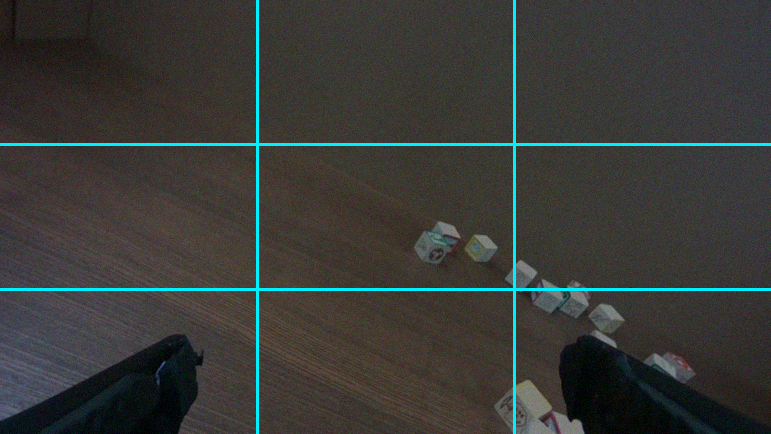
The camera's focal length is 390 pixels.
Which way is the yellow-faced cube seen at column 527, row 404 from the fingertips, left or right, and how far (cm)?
right: 12.1

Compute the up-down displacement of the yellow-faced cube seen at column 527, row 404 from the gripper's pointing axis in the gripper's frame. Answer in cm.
down: 21.4

